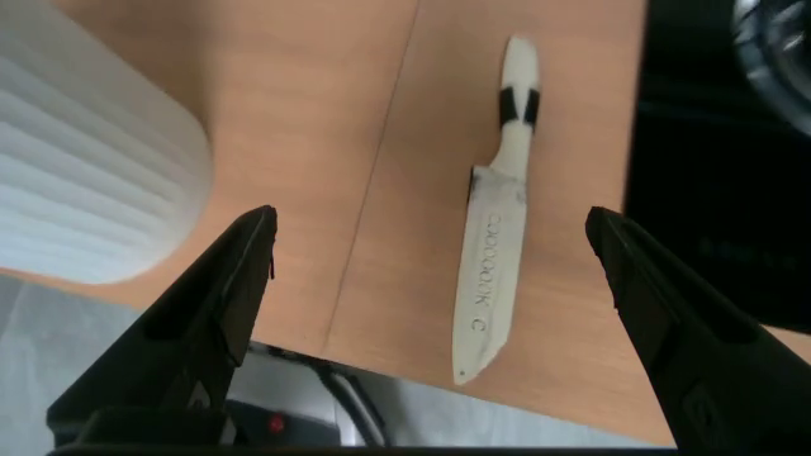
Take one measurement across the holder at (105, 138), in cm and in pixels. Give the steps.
True size ≈ 16.9 cm
Edges: (105, 46), (105, 281)
Size in the image = 281 − 46 = 235 px
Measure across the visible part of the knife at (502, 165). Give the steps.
True size ≈ 28.7 cm
Edges: (475, 376), (519, 38)
Size in the image = √((519 − 475)² + (376 − 38)²) = 341 px
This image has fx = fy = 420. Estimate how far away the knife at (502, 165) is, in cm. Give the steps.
Depth = focal length × true size ÷ size in the image = 420 × 28.7 ÷ 341 = 35.3 cm
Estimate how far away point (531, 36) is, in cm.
38.3
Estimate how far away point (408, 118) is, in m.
0.37
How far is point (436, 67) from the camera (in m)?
0.38
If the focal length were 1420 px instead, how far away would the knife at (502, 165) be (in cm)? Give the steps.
Depth = focal length × true size ÷ size in the image = 1420 × 28.7 ÷ 341 = 119.5 cm
